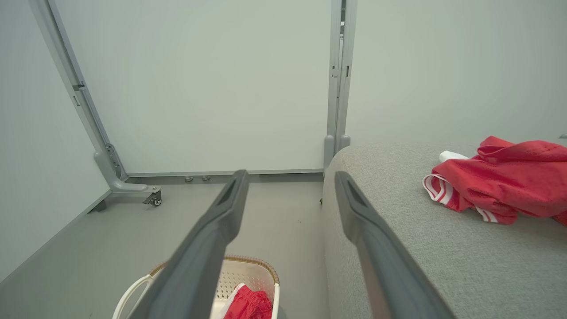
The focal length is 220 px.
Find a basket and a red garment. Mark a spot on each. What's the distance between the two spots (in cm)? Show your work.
Basket: at (249, 270), depth ≈ 50.0 cm
Red garment: at (505, 183), depth ≈ 25.6 cm
Offset across the image ≈ 42.0 cm
Depth offset = 50.0 - 25.6 = 24.4 cm
Total distance = sqrt(offset across the image^2 + depth offset^2) = sqrt(42.0^2 + 24.4^2) = 48.6 cm
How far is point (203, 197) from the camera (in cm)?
96.2
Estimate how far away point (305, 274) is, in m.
0.61
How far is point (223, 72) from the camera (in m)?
0.80
